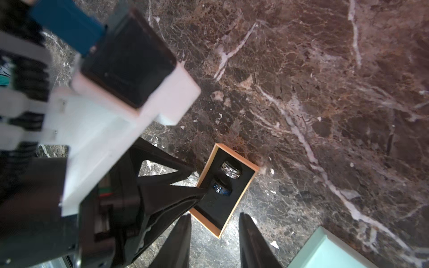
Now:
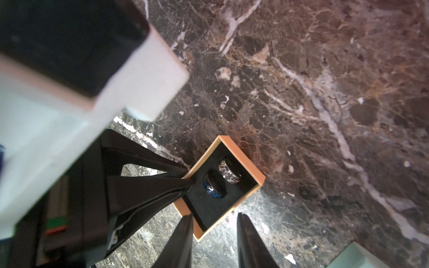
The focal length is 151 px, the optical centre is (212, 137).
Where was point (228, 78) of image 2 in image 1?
[221, 100]
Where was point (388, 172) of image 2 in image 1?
[340, 171]
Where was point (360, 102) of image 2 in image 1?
[319, 120]
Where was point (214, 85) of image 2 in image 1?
[210, 105]
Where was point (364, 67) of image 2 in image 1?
[320, 95]
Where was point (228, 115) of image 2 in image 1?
[222, 129]
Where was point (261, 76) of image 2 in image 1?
[247, 99]
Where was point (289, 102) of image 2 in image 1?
[269, 119]
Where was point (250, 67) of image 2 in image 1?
[238, 91]
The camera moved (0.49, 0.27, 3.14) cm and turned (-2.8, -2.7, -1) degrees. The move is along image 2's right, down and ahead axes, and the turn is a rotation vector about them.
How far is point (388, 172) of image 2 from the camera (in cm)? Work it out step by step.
In image 1: (340, 171)
Lens distortion: small
Corrected for the turn = (340, 171) rotated by (2.8, 2.7, 1) degrees = (351, 167)
Shift in x = 351 - 388 = -37 px
Pixels from centre = 351 - 212 = 139 px
Depth = (focal length × move right - pixels from centre × move ahead) / shift = (151 × 0.49 - 139 × 3.14) / (-37) = (73.99 - 436.46) / (-37) = -362.47 / (-37) = 9.8 cm
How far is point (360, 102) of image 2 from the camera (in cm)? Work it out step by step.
In image 1: (319, 120)
Lens distortion: small
Corrected for the turn = (319, 120) rotated by (2.8, 2.7, 1) degrees = (331, 114)
Shift in x = 331 - 360 = -29 px
Pixels from centre = 331 - 212 = 119 px
Depth = (focal length × move right - pixels from centre × move ahead) / shift = (151 × 0.49 - 119 × 3.14) / (-29) = (73.99 - 373.66) / (-29) = -299.67 / (-29) = 10.3 cm
